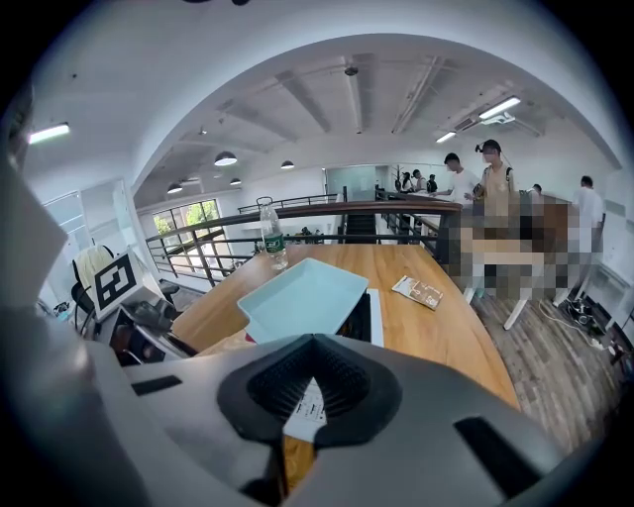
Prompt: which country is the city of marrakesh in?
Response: morocco

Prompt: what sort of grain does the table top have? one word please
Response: wood

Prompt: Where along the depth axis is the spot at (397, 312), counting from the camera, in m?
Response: 0.385 meters

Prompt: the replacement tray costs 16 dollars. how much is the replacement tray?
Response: the replacement tray costs 16 dollars.

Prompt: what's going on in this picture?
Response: a gripper is facing a wooden table with a light blue tray, a bottle and a small packet on it, in a bright room with people standing in the background.

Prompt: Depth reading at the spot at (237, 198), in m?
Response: 6.253 meters

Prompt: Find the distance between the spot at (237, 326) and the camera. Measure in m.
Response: 0.397 meters

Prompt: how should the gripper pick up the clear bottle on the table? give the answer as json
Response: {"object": "clear bottle", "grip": "close the jaws gently around the body", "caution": "keep it upright and don't squeeze too hard"}

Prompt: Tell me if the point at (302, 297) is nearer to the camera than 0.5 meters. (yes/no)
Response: yes

